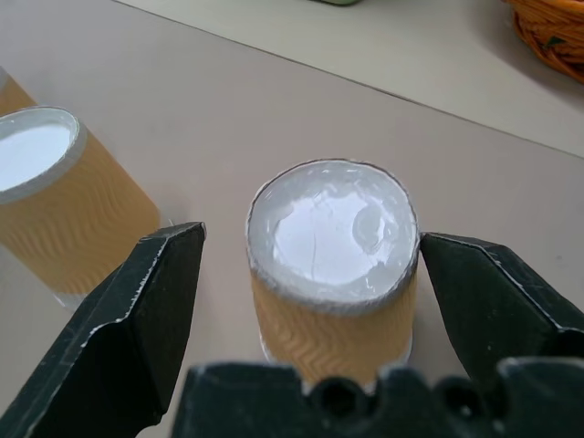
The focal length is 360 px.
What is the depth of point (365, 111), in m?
0.256
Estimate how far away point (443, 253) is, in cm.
9.4
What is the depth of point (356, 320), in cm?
9.3
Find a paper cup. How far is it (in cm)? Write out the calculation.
Position in the image: (333, 234)
Endpoints: (250, 269), (414, 274)
Apparent size = sqrt((414 - 250)^2 + (274 - 269)^2) = 164 px
Actual size ≈ 4.2 cm
Distance = focal length * actual size / apparent size = 360 * 4.2 / 164 = 9.2 cm
